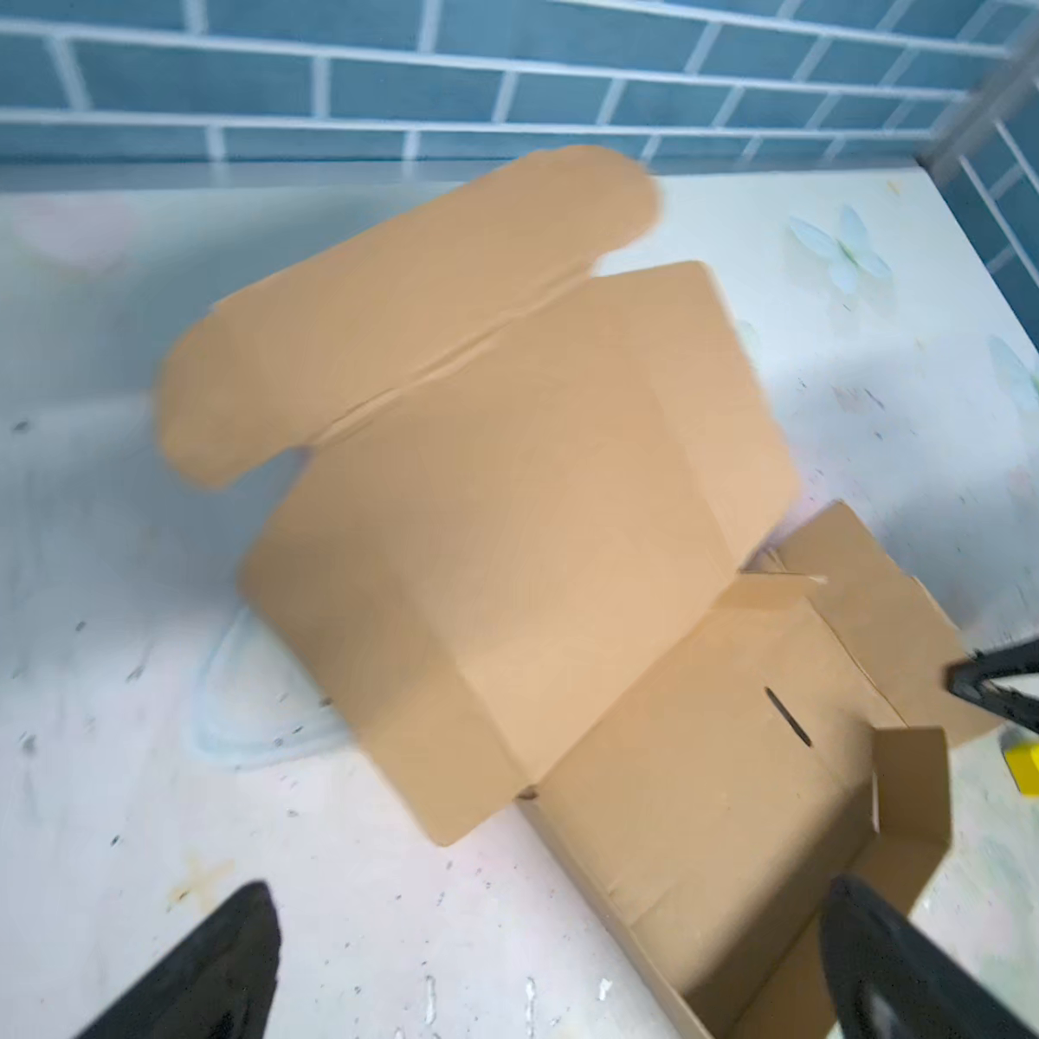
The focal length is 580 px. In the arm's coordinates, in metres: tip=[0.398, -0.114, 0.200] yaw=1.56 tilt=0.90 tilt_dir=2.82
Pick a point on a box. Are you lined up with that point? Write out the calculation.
Box: at (541, 495)
Going straight down, the gripper lands at: (384, 851)
Offset right in the image ≈ 0.040 m
Offset up in the image ≈ 0.126 m
Image right, in the arm's axes = (cos(yaw), sin(yaw)) = (cos(1.56), sin(1.56)) = (0.011, 1.000)
Image up, in the arm's axes = (-sin(yaw), cos(yaw)) = (-1.000, 0.011)
Move = offset right × image right + offset up × image up = 0.040 × (0.011, 1.000) + 0.126 × (-1.000, 0.011) = (-0.126, 0.041) m
Target = tip + move = (0.398, -0.114) + (-0.126, 0.041) = (0.272, -0.073) m
Distance to move = √((-0.126)² + 0.041²) = 0.133 m
Lined up (within 0.02 m)? 0.133 ≥ 0.02, so no
